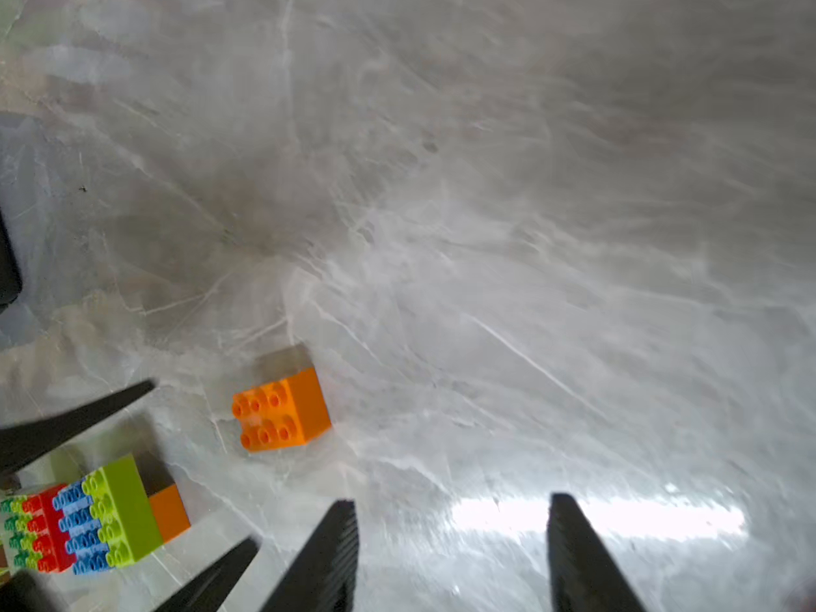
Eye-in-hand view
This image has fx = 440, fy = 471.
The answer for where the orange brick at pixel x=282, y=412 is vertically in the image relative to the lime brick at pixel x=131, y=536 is up.
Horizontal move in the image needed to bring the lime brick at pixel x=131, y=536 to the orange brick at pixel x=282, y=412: right.
